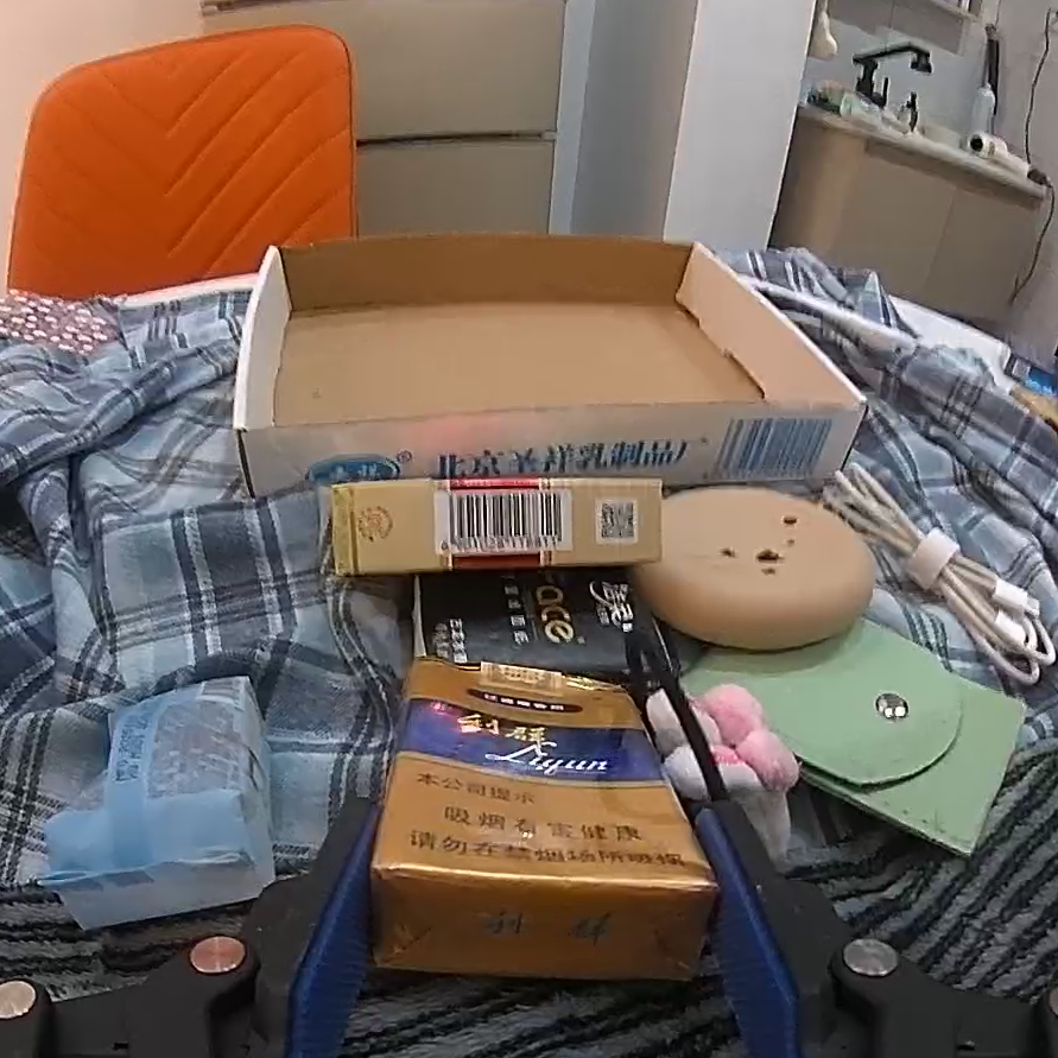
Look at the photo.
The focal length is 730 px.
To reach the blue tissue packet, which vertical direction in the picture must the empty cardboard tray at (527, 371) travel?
down
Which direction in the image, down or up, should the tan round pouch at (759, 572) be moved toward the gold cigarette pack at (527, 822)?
down
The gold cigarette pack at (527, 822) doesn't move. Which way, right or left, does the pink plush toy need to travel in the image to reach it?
left
